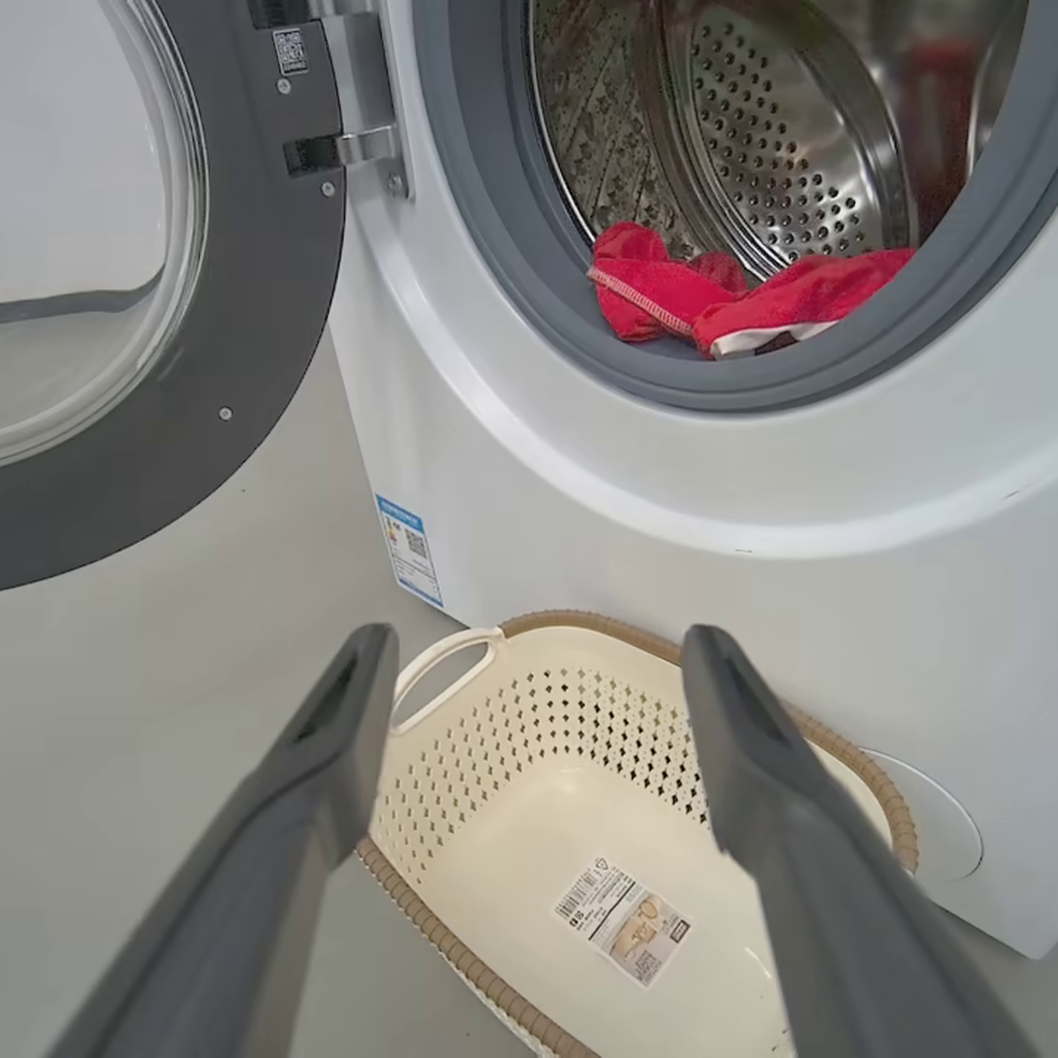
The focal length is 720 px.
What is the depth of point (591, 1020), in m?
0.444
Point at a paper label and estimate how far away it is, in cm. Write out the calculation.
Pixel: (617, 916)
Opposite edges: (577, 878), (671, 959)
Span in pixels = √((671 - 577)² + (959 - 878)²) = 124 px
Actual span ≈ 8.0 cm
Distance from the camera = focal length × actual span / span in pixels = 720 × 8.0 / 124 = 46.5 cm
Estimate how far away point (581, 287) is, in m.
0.456
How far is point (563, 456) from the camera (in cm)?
49.4
